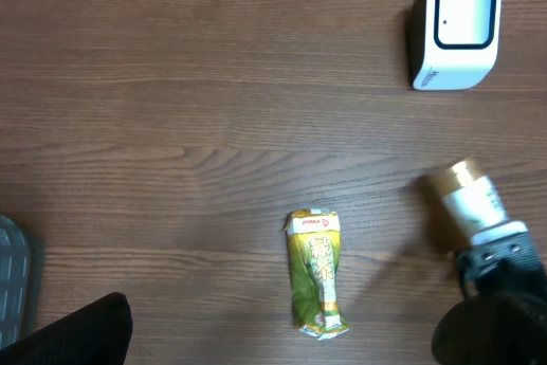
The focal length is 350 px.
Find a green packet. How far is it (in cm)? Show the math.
Location: (314, 232)
Edge pixels: (311, 210), (322, 338)
Size in the image = sqrt((322 - 311)^2 + (338 - 210)^2) = 128 px
Real size ≈ 13.6 cm
Distance from the camera = focal length * real size / size in the image = 350 * 13.6 / 128 = 37.2 cm
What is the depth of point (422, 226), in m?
0.425
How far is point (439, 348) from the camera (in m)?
0.227
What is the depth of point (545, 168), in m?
0.449
